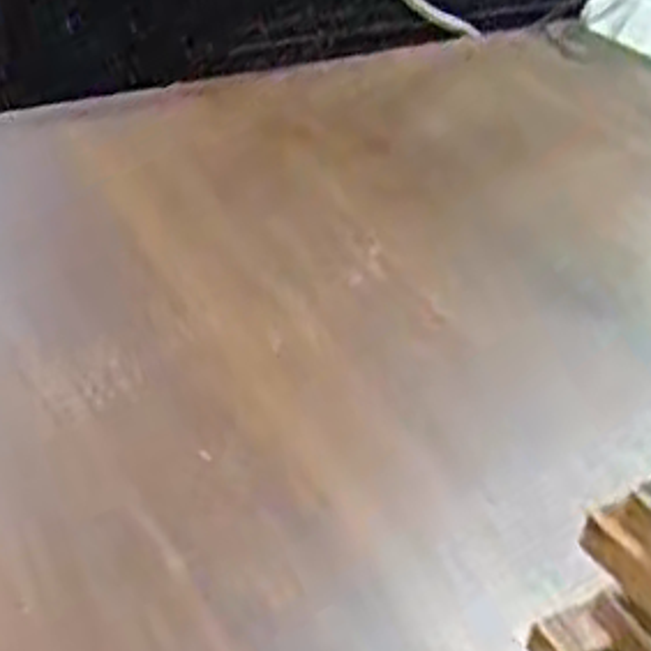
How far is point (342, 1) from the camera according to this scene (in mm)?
1152

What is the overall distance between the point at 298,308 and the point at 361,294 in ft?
0.165

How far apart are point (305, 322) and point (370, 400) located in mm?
57

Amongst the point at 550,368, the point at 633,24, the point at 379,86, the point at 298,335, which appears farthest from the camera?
the point at 633,24

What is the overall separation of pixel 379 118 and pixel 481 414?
20.2 cm

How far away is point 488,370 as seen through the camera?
0.735 meters

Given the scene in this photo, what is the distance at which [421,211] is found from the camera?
2.530 ft

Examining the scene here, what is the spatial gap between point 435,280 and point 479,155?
11.8cm

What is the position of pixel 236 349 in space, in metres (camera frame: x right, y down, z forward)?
(-0.043, 0.012, 0.633)

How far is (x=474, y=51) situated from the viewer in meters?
0.916

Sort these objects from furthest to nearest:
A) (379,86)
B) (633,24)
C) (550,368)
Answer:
(633,24) > (379,86) > (550,368)

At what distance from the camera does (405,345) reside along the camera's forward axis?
2.332 feet

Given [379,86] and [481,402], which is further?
[379,86]

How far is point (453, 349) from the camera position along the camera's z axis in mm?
729

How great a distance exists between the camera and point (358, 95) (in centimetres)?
81.8

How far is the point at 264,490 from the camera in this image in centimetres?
63.2

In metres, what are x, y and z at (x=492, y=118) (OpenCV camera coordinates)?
(0.109, -0.135, 0.854)

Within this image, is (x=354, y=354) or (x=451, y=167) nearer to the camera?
(x=354, y=354)

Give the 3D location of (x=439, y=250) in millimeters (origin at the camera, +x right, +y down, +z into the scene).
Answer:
(66, -44, 758)

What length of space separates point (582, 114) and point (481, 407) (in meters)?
0.255

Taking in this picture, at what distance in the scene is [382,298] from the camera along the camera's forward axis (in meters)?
0.715

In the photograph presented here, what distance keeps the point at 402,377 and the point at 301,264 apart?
83 mm
